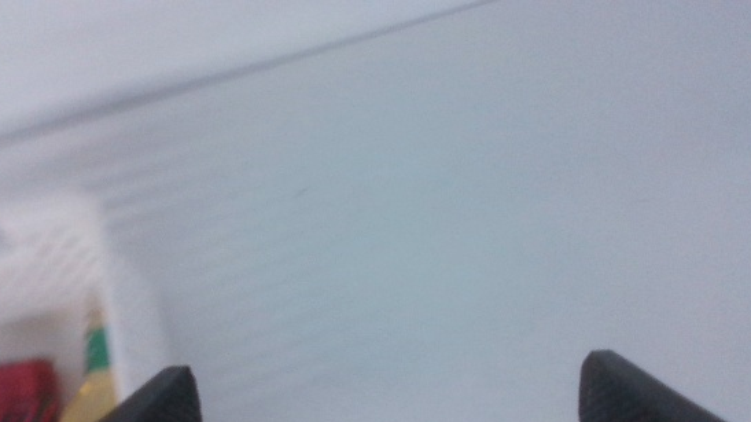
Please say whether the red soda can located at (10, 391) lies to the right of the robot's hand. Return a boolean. False
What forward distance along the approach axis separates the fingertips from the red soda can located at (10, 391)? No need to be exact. It's 25 cm.
